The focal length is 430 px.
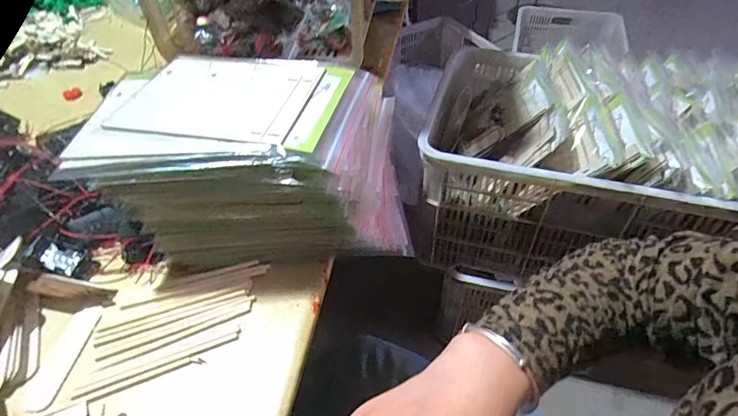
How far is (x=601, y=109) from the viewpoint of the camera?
2.392 ft

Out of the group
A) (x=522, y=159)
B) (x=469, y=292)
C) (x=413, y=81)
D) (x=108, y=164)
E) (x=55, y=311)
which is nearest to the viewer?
(x=108, y=164)

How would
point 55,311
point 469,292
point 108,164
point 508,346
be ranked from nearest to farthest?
1. point 508,346
2. point 108,164
3. point 55,311
4. point 469,292

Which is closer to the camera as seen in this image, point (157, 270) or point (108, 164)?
point (108, 164)

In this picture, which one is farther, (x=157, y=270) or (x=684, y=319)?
(x=157, y=270)

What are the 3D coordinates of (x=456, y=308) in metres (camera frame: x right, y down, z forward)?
(0.206, 0.237, 1.008)

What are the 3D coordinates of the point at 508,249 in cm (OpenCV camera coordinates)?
(28.2, 8.4, 86.5)

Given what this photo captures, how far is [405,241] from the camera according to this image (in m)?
0.483

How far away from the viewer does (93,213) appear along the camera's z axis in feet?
1.683

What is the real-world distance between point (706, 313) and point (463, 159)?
18.65 inches

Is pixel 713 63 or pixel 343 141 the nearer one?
pixel 343 141

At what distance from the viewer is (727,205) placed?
640 mm

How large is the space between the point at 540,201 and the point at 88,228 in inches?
26.76

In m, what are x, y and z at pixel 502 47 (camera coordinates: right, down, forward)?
(0.711, -0.854, 2.276)

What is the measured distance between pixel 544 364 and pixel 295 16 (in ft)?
2.241

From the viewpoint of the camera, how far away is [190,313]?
0.429 m

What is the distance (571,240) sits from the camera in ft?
2.539

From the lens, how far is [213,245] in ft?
1.467

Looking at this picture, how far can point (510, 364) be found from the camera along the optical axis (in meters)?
0.278

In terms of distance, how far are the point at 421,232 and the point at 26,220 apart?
648mm

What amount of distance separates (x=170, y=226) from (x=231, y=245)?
0.062m

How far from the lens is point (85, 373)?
0.398 meters

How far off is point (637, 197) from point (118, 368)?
0.727 metres
